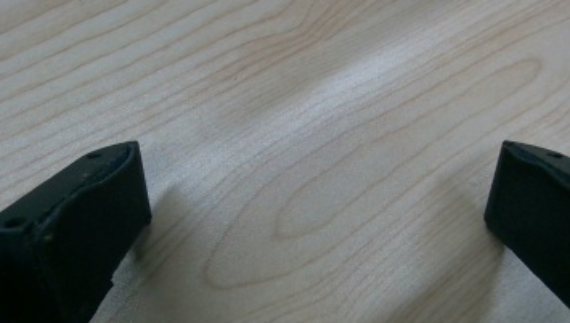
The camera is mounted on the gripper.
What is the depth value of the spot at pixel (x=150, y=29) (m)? Roughly 0.123 m from the viewpoint.
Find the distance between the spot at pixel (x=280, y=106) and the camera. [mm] Its depth is about 113 mm.
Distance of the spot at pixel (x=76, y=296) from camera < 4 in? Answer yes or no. Yes.
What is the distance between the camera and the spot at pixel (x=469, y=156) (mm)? About 106 mm from the camera.
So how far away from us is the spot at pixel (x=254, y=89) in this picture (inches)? It's 4.5 in away.
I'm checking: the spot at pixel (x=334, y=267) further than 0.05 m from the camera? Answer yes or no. Yes.
